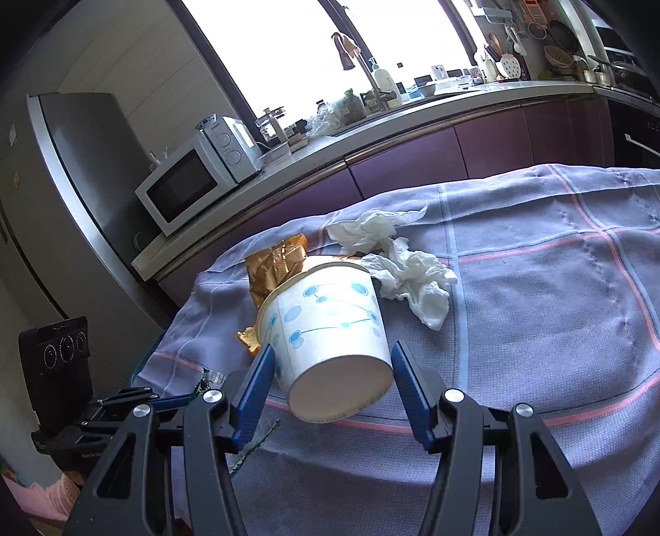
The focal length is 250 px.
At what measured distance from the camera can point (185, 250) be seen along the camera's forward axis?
68.9 centimetres

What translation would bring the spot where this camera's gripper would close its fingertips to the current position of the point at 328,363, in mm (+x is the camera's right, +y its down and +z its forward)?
(-3, -4, -28)

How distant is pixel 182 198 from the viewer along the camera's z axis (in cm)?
78.3

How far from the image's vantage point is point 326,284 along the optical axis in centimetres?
13.1

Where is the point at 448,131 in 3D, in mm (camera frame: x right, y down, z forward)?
(333, -441, 573)

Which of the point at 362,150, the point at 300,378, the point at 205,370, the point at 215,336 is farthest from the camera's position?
the point at 362,150

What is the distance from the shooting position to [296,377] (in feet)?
0.33

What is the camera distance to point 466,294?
182mm

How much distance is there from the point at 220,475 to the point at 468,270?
22.0 centimetres

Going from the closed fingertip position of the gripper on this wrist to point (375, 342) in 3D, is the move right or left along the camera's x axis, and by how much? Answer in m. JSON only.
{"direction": "right", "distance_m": 0.019}

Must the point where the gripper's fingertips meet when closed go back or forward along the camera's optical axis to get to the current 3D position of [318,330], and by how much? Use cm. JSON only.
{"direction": "back", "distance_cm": 1.8}

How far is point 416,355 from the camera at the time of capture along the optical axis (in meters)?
0.17

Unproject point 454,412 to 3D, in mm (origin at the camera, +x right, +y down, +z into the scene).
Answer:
(40, 42, 69)

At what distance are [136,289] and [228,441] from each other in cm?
88.3

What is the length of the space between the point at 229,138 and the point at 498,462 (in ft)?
3.09

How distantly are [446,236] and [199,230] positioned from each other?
0.66 m

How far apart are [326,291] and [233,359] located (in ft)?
0.59

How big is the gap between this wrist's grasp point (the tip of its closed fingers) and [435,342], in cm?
8.3

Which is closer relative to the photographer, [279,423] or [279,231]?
[279,423]

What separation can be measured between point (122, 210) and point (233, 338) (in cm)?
87.8

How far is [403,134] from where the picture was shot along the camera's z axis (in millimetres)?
577

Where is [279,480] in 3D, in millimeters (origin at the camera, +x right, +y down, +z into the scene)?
(-36, 133, 132)

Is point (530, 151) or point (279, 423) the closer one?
point (279, 423)

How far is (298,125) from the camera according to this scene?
101.2 cm

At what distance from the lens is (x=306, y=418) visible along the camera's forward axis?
0.381ft

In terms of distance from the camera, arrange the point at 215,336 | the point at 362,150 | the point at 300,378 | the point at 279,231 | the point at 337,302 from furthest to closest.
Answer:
the point at 362,150 > the point at 279,231 > the point at 215,336 > the point at 337,302 > the point at 300,378

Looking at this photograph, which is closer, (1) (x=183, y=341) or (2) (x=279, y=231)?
(1) (x=183, y=341)
